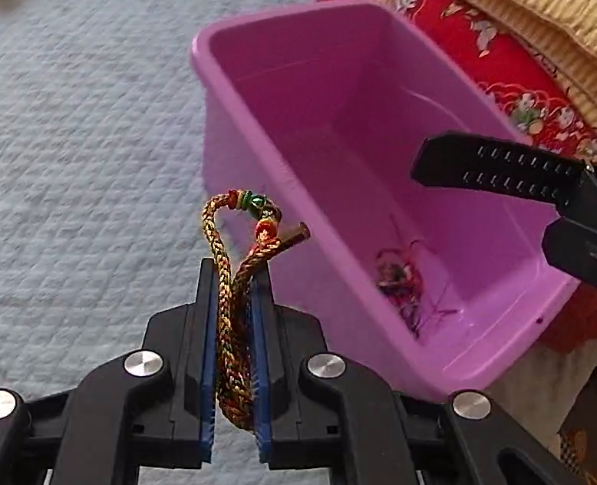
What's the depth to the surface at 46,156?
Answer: 45.7 centimetres.
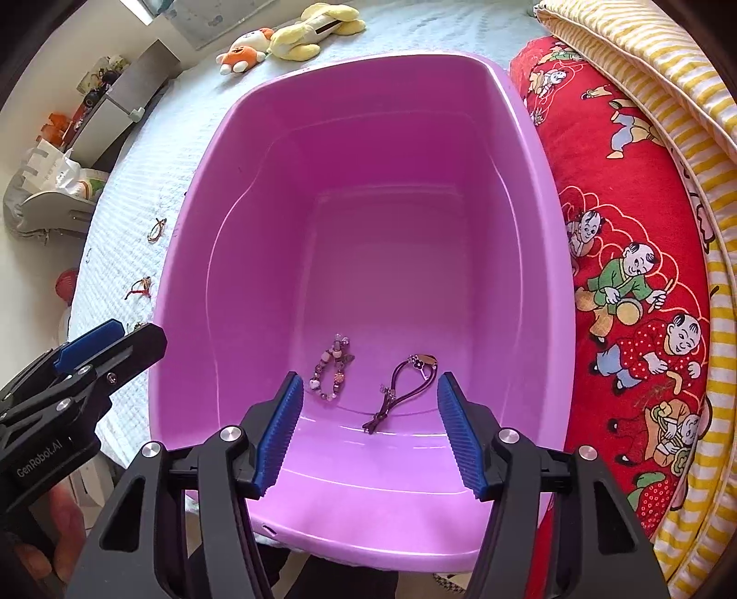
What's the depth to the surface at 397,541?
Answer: 11.1 centimetres.
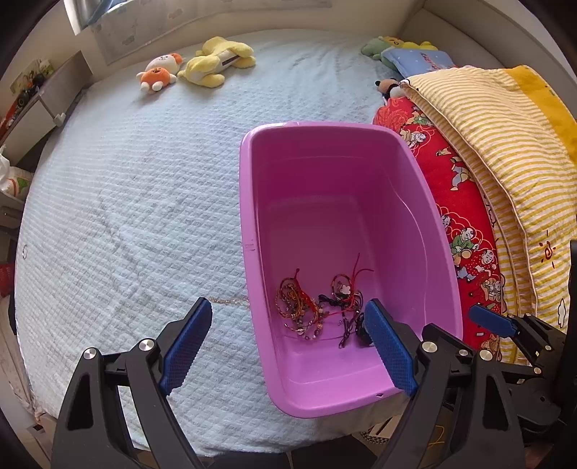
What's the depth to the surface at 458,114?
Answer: 22.3 centimetres.
